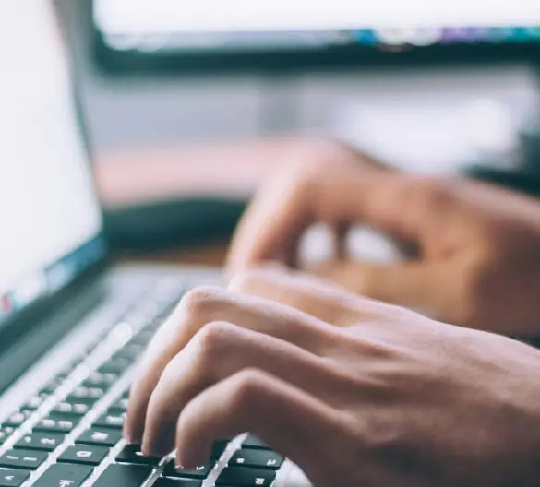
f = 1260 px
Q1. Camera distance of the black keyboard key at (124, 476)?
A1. 367 mm

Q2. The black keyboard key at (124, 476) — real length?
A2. 17 mm

